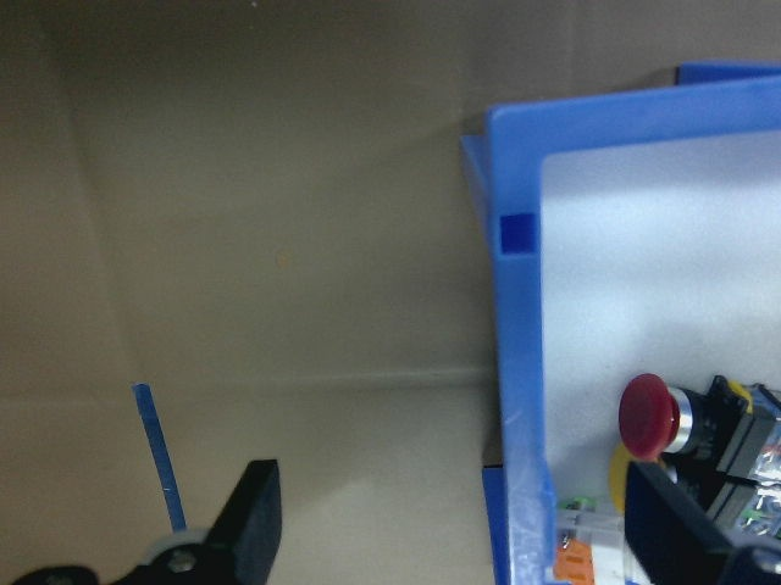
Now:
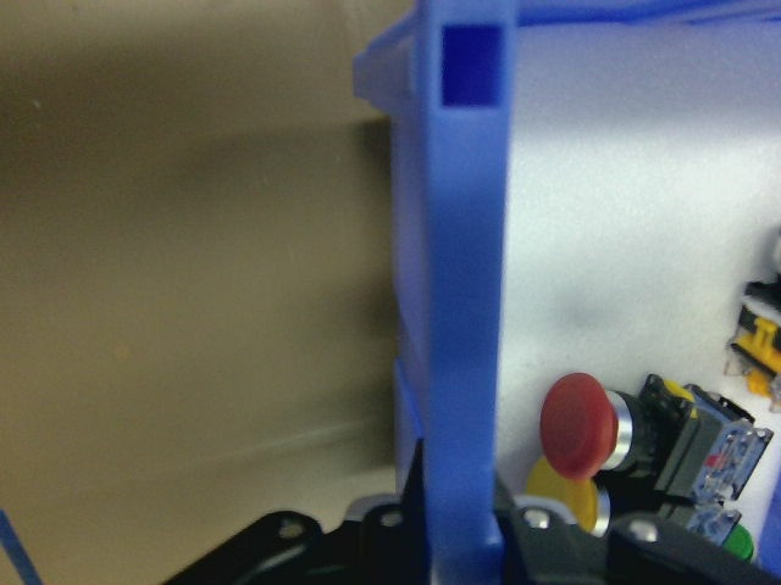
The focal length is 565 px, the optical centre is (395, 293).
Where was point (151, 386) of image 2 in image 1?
[300, 297]
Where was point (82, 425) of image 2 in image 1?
[231, 322]
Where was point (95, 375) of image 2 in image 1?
[251, 277]
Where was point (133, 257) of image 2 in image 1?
[307, 167]
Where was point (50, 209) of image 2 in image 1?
[239, 106]
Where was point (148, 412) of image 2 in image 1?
[292, 321]
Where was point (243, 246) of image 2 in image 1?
[415, 172]
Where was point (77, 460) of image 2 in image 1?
[221, 353]
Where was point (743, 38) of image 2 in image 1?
out of view
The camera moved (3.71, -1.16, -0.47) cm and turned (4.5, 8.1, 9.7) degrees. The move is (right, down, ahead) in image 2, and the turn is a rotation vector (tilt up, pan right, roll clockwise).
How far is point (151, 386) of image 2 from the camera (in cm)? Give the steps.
In image 1: (300, 297)
Lens distortion: small
With the camera's turn undone = (300, 297) rotated by (-4.5, -8.1, -9.7) degrees = (221, 366)
Shift in x = 221 - 151 = 70 px
Pixels from centre = 221 - 395 = -174 px
Depth = (focal length * move right - pixels from centre * move ahead) / shift = (565 * 3.71 - (-174) * (-0.47)) / 70 = (2096.15 - 81.78) / 70 = 2014.37 / 70 = 28.8 cm
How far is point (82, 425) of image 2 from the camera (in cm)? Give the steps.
In image 1: (231, 322)
Lens distortion: small
With the camera's turn undone = (231, 322) rotated by (-4.5, -8.1, -9.7) degrees = (150, 405)
Shift in x = 150 - 82 = 68 px
Pixels from centre = 150 - 395 = -245 px
Depth = (focal length * move right - pixels from centre * move ahead) / shift = (565 * 3.71 - (-245) * (-0.47)) / 68 = (2096.15 - 115.15) / 68 = 1981 / 68 = 29.1 cm
